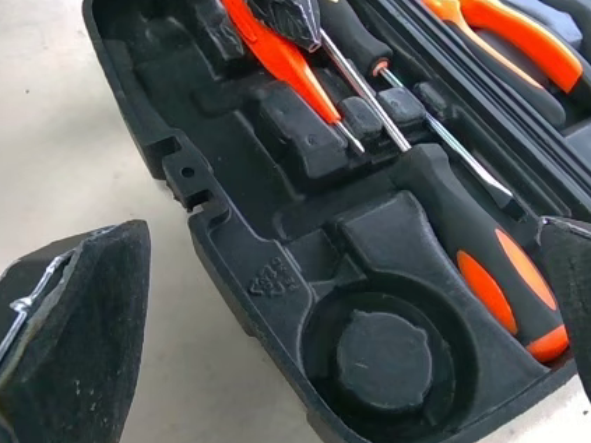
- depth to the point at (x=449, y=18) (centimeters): 27
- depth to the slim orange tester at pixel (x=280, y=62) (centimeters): 24
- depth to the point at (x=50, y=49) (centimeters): 25
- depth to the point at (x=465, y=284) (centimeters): 20
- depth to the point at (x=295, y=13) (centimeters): 23
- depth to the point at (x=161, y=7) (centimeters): 25
